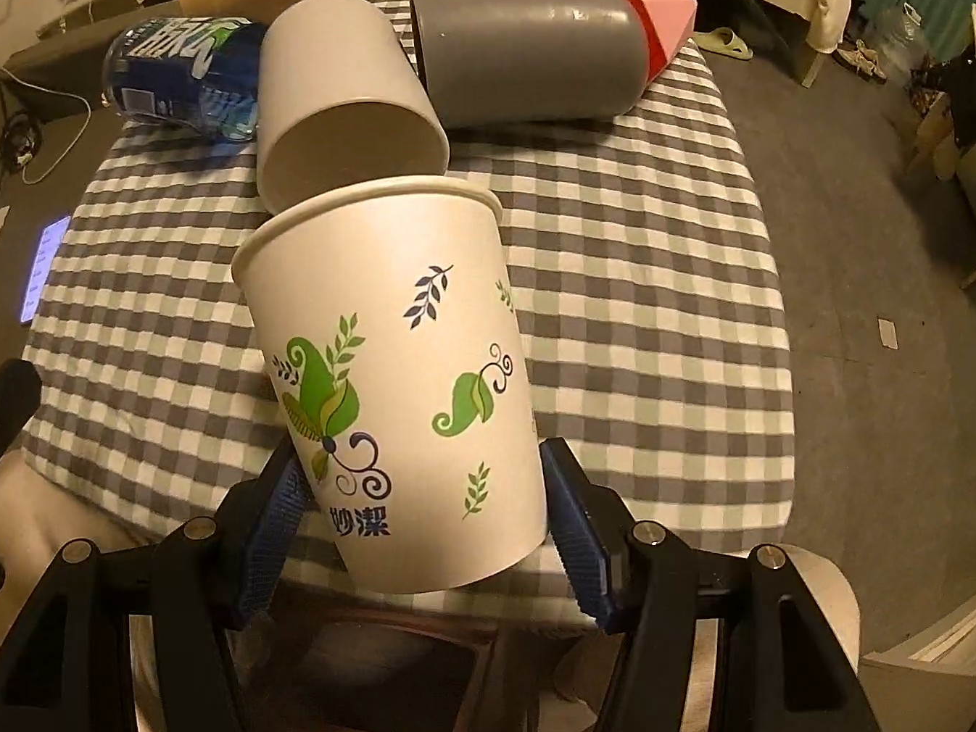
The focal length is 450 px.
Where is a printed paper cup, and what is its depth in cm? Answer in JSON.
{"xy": [404, 391], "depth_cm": 8.1}
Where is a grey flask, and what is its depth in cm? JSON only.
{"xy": [528, 58], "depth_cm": 15.3}
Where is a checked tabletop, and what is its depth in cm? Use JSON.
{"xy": [644, 290], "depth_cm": 16.4}
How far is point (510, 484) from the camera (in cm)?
8.7
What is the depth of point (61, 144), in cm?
56.9
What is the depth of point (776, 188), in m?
0.765
